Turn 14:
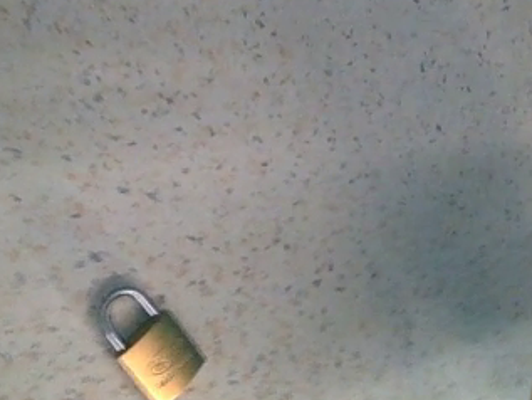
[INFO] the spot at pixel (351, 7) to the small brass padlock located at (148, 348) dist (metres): 0.186
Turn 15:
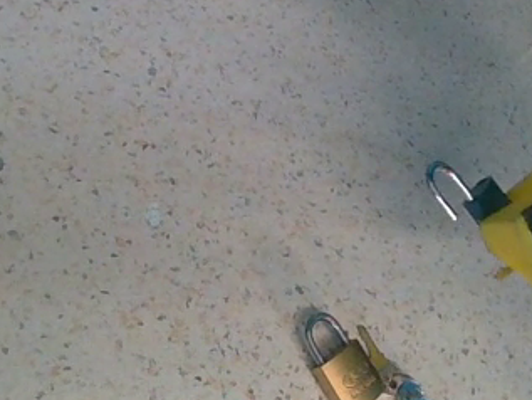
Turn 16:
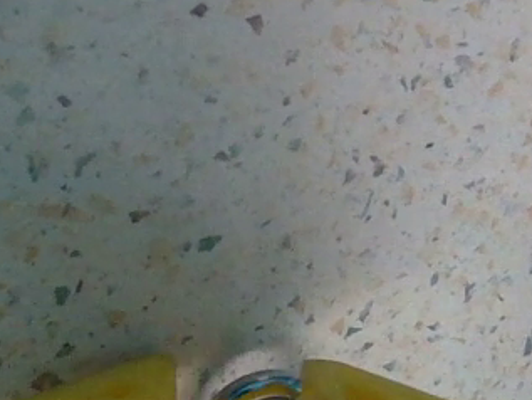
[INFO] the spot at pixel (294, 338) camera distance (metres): 0.106
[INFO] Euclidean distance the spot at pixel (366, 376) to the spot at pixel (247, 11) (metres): 0.050
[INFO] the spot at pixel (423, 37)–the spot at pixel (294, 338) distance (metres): 0.052
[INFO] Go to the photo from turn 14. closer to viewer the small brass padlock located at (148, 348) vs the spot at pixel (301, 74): small brass padlock located at (148, 348)
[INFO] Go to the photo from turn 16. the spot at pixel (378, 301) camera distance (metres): 0.114
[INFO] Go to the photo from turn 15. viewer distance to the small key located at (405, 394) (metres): 0.298
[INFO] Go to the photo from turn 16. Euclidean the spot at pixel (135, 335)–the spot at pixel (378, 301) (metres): 0.043
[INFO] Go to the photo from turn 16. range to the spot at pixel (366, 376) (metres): 0.086
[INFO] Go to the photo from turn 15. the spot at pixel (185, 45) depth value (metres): 0.311
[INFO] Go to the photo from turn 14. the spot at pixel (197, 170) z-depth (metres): 0.256
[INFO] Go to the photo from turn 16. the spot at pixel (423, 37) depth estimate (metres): 0.103
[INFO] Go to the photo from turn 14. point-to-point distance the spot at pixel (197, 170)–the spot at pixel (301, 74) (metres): 0.070
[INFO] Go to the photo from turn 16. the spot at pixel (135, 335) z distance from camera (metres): 0.091
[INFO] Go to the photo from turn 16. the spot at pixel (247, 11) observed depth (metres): 0.086
